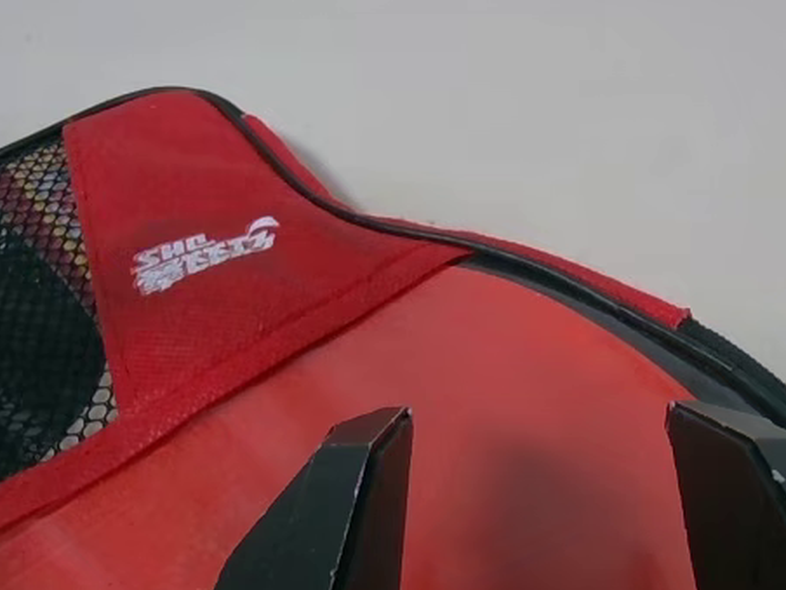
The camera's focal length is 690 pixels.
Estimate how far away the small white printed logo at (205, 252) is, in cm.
17.0
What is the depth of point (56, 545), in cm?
13.2
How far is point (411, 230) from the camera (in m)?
0.173
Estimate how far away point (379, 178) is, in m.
0.207
